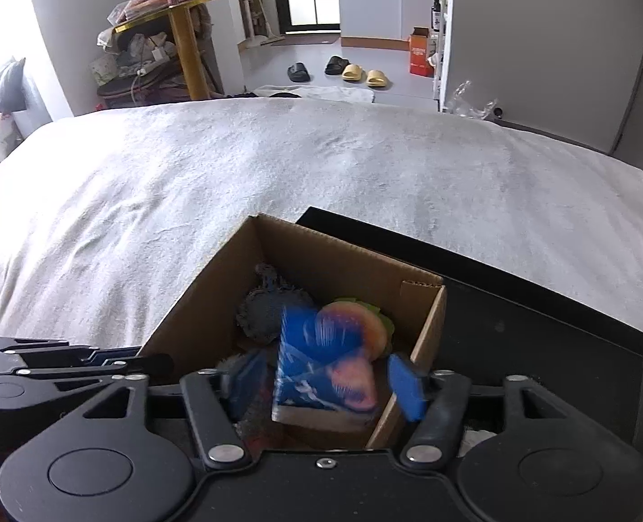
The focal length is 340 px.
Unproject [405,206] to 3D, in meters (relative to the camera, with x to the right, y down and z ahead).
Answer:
(0.097, -0.064, 0.379)

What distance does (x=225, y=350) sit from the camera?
24.7cm

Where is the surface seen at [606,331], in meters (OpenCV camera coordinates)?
(0.262, 0.061, 0.221)

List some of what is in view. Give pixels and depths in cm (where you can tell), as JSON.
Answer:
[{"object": "black tray", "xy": [543, 339], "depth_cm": 24.3}, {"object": "blue tissue pack", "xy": [324, 368]}, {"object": "open cardboard box", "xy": [426, 334], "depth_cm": 16.1}, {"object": "white cover", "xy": [272, 168], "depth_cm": 44.8}, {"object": "yellow-legged table", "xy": [186, 37], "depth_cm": 85.3}]

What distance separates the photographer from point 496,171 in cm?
41.1

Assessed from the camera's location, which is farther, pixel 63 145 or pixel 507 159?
pixel 63 145

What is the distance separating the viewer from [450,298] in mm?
283

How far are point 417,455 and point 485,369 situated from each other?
0.707 feet

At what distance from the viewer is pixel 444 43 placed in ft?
3.960

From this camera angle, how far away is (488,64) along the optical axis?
1.041 m

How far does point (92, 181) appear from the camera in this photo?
508mm

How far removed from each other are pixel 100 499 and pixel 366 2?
102.85 inches

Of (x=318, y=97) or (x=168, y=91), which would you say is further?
(x=318, y=97)

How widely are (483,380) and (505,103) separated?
52.49 inches

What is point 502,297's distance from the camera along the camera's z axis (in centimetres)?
27.3

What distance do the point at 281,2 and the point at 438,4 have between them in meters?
1.829

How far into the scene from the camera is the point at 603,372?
0.211 meters
